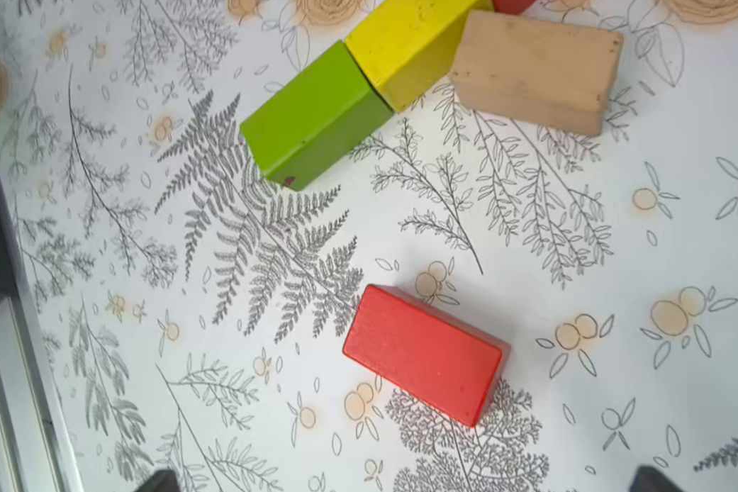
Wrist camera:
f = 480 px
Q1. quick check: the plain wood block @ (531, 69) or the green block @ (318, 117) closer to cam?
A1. Comparing the plain wood block @ (531, 69) with the green block @ (318, 117), the nearer to the camera is the plain wood block.

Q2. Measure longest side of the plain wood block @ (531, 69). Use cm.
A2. In real life, the plain wood block @ (531, 69) is about 6.2 cm long.

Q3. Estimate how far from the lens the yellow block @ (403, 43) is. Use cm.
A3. In camera coordinates, the yellow block @ (403, 43) has a depth of 21.0 cm.

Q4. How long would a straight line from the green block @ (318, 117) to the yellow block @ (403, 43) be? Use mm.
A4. From the green block @ (318, 117) to the yellow block @ (403, 43) it is 49 mm.

